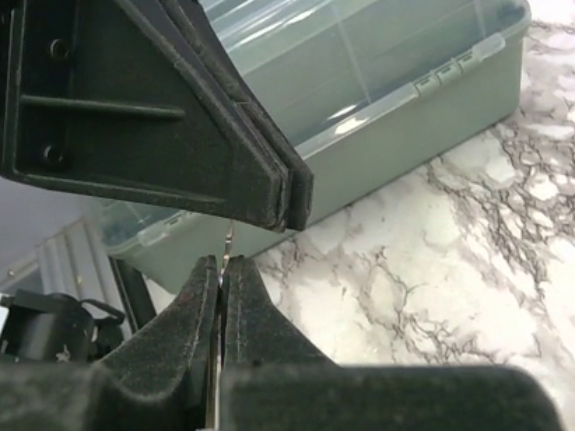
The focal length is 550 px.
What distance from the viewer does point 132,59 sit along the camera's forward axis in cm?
14.5

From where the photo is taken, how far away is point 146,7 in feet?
0.455

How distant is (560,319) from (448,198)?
0.490 feet

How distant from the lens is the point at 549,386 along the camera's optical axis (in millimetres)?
387

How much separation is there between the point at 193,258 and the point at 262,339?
1.434 feet

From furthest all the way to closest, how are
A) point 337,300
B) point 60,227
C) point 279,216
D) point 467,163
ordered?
point 60,227, point 467,163, point 337,300, point 279,216

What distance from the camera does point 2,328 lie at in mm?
390

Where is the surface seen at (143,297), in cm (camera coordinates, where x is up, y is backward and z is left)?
(-8.7, -58.1, 15.4)

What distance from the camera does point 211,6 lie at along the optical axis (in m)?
0.469

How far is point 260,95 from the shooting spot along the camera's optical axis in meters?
0.435

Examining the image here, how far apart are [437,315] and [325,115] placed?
18.7 centimetres

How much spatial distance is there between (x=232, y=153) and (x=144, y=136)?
2.9 cm

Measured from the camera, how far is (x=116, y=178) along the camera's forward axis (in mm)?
150

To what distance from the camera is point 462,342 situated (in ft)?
1.406

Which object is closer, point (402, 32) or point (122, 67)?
point (122, 67)

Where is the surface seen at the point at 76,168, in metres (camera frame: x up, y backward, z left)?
(0.014, -0.157, 0.062)

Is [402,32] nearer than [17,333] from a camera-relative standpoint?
No

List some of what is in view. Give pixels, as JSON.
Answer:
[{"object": "key", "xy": [227, 241]}]
